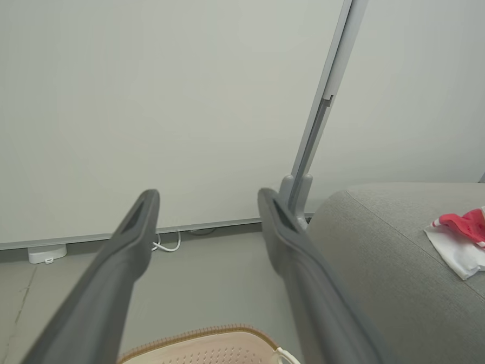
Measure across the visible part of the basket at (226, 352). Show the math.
Physical size ≈ 25.0 cm
Edge pixels: (126, 352), (288, 352)
Apparent size = 288 − 126 = 162 px
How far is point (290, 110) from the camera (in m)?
0.74
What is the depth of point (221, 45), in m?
0.60
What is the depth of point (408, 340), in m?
0.40
